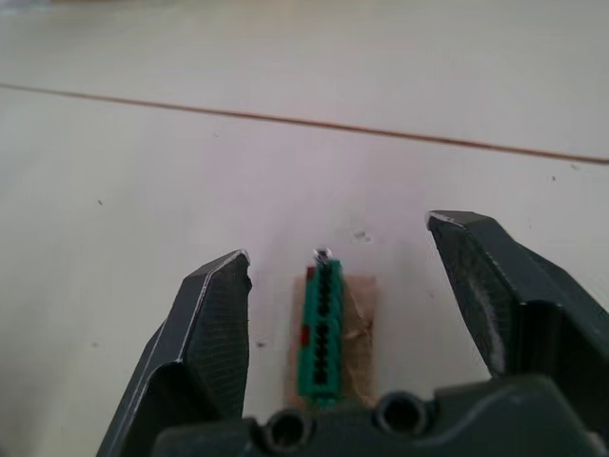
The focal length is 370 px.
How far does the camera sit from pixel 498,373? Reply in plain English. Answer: Pixel 498,373 lies at roughly 7 centimetres from the camera.
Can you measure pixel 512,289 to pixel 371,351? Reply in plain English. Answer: Measured point to point, pixel 512,289 and pixel 371,351 are 5 centimetres apart.
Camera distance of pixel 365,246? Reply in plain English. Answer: The depth of pixel 365,246 is 13 centimetres.
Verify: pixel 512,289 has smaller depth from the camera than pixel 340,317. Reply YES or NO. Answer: YES
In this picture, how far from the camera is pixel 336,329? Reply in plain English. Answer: The camera sees pixel 336,329 at a depth of 10 centimetres.
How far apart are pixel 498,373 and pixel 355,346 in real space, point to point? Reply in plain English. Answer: The distance of pixel 498,373 from pixel 355,346 is about 4 centimetres.
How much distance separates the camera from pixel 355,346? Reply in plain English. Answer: The camera sees pixel 355,346 at a depth of 10 centimetres.
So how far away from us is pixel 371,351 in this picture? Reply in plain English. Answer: Pixel 371,351 sits 10 centimetres from the camera.
